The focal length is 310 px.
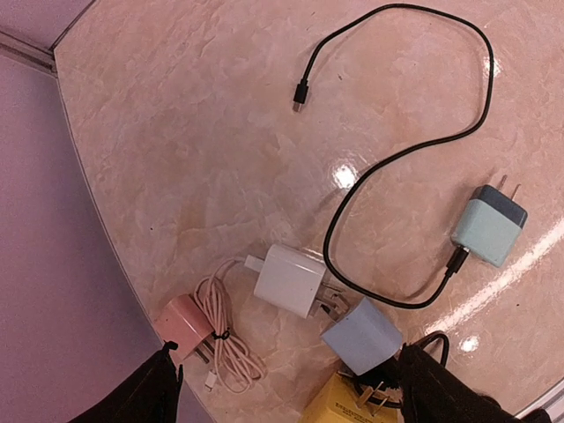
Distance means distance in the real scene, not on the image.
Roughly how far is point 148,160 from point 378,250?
22.3 centimetres

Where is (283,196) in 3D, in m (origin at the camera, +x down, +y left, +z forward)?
(-0.012, 0.000, 0.241)

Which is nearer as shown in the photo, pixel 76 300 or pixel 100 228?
pixel 76 300

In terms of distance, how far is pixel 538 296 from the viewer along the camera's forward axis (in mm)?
180

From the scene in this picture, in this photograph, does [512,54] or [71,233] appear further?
[71,233]

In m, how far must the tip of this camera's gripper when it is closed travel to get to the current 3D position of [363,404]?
0.128

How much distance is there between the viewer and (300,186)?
0.238 meters

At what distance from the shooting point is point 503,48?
0.632 feet

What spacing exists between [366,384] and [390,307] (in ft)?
0.201

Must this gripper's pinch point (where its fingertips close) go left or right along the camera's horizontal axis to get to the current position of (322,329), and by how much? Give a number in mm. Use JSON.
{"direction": "right", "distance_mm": 29}

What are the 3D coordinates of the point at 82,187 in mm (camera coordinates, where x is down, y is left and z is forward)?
(-32, 257, 342)

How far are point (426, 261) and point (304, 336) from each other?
0.109 metres

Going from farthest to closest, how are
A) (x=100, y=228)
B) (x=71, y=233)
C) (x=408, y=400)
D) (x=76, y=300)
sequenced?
(x=100, y=228) > (x=71, y=233) > (x=76, y=300) > (x=408, y=400)

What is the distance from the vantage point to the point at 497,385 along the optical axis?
184mm

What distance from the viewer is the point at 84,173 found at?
0.331 meters

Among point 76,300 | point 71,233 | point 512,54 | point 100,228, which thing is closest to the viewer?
point 512,54

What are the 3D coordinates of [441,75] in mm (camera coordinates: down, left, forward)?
(-109, -126, 210)

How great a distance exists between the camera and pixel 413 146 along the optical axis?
21.4cm

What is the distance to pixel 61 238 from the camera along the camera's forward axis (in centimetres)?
27.6

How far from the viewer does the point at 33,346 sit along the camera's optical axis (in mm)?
183

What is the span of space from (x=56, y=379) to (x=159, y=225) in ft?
0.562

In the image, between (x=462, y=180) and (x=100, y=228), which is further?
(x=100, y=228)

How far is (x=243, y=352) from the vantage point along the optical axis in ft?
0.793

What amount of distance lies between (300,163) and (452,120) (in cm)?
12.5

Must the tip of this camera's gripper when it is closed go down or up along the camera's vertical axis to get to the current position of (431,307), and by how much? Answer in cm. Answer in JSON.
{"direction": "down", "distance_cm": 2.1}

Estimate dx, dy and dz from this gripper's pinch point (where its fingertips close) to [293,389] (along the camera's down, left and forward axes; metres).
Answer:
(0.097, -0.008, 0.138)

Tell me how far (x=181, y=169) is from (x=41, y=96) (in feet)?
1.034
